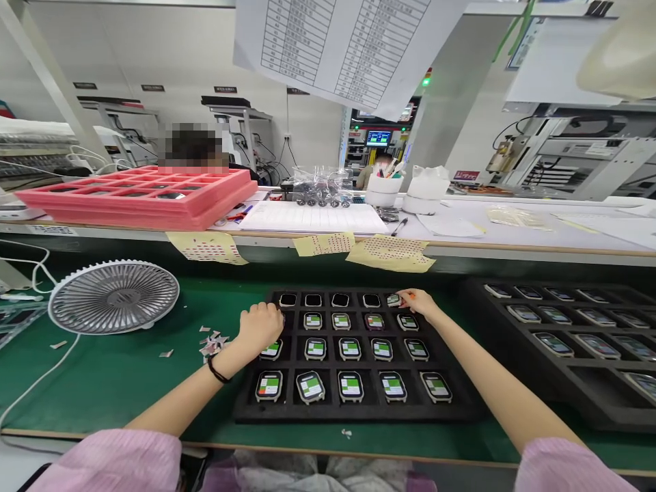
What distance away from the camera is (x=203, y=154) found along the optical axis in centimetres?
123.3

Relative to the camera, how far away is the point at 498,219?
1.923 feet

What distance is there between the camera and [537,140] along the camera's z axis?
43.62 inches

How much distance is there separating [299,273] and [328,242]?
28.0 centimetres

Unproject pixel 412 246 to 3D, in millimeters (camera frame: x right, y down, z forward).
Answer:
(171, 1, 453)

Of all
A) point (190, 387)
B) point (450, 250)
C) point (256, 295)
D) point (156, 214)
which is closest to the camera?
point (190, 387)

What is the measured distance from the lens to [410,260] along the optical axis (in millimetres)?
479

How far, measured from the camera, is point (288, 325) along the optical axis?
0.445 m

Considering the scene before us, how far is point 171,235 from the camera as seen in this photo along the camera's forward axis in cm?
44.0

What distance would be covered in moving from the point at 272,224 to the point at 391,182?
0.355 meters

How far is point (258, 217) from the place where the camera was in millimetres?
483

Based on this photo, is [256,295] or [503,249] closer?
[503,249]

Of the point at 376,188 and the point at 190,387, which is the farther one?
the point at 376,188

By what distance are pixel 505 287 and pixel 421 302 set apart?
23.1 centimetres

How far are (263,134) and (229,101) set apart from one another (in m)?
1.206

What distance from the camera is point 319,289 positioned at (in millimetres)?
569

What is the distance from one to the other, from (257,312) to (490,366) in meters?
0.382

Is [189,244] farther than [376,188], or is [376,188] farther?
[376,188]

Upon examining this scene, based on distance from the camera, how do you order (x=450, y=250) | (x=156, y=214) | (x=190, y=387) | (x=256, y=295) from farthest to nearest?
(x=256, y=295), (x=450, y=250), (x=156, y=214), (x=190, y=387)

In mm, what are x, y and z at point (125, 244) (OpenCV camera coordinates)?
(-851, -10, 865)

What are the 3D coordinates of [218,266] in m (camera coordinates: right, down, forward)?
(-0.348, 0.087, 0.668)

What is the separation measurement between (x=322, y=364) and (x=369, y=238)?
313mm

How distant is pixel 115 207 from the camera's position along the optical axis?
0.372 metres
